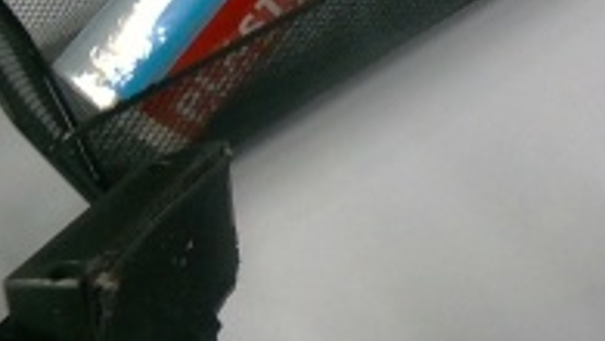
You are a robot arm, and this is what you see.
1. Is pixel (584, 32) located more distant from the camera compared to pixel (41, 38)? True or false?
false
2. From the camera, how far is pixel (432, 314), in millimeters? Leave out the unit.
235
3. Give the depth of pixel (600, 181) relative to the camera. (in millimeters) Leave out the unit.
246
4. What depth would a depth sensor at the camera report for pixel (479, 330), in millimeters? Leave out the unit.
226
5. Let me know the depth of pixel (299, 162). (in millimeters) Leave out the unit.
299
